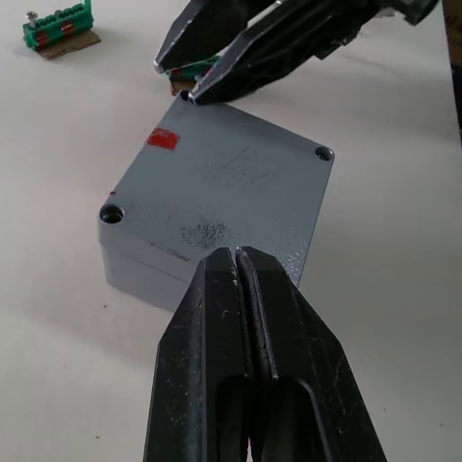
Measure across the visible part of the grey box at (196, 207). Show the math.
True size ≈ 7.1 cm
Endpoints: (117, 184), (310, 240)
Size in pixels = √((310 - 117)² + (240 - 184)²) = 201 px
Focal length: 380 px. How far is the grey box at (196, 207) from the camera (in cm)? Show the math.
Distance from the camera = focal length × true size / size in pixels = 380 × 7.1 / 201 = 13.4 cm
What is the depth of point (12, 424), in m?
0.142
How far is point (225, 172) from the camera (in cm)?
14.5
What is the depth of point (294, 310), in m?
0.067
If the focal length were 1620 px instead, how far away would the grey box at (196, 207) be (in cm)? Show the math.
Distance from the camera = focal length × true size / size in pixels = 1620 × 7.1 / 201 = 57.2 cm
